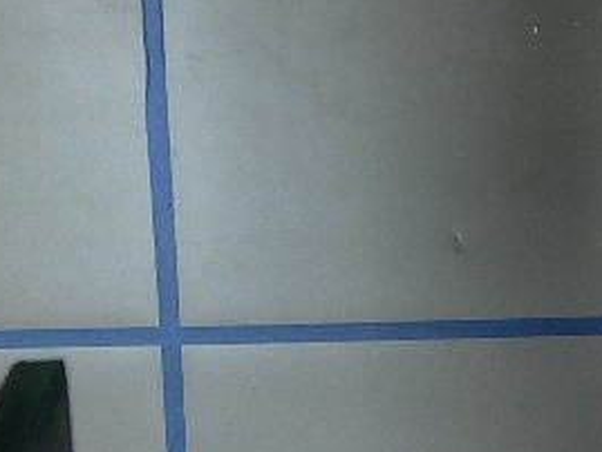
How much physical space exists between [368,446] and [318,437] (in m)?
0.025

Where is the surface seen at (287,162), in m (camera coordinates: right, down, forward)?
(-0.006, -0.029, 0.481)

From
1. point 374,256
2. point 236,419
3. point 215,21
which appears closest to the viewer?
point 215,21

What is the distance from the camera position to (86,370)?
52.0 centimetres

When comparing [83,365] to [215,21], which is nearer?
[215,21]

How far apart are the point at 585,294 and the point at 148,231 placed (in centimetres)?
21.0

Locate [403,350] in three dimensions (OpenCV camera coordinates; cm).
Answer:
(5.0, 6.0, 51.8)

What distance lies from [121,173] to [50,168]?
33 mm

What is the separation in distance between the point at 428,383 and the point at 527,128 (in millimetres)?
137

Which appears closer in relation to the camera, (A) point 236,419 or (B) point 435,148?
(B) point 435,148

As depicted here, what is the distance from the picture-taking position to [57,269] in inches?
19.65

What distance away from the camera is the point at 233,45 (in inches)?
18.09

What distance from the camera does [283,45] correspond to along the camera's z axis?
0.460m

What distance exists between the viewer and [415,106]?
0.471m

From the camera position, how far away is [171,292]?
504 millimetres

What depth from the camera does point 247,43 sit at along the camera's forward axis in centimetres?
45.9

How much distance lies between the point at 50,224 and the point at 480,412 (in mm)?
229

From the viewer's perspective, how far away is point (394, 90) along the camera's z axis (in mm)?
469

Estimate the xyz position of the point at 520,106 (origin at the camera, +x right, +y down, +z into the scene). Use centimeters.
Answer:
(10.0, -5.4, 47.2)

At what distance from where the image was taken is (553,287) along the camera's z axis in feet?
1.662

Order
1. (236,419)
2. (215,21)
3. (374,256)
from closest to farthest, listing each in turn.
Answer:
1. (215,21)
2. (374,256)
3. (236,419)

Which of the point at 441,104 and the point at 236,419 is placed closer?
the point at 441,104

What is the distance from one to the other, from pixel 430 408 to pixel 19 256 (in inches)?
8.39
